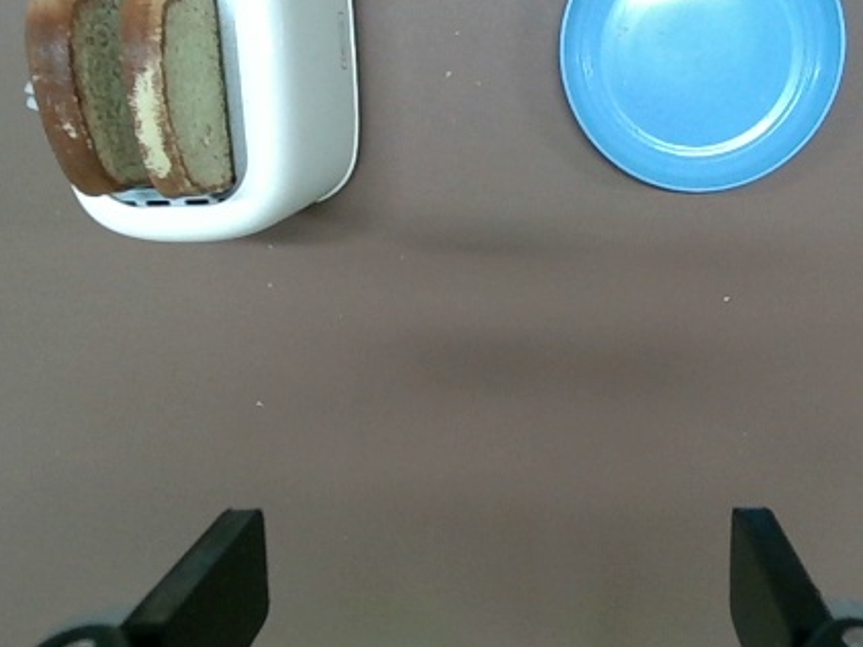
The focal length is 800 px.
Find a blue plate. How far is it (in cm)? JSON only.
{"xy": [704, 17], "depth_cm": 55.8}
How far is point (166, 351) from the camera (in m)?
0.621
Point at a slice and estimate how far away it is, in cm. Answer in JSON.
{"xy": [168, 17], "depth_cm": 35.8}
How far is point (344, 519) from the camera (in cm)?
65.3
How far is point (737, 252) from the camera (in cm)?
60.1
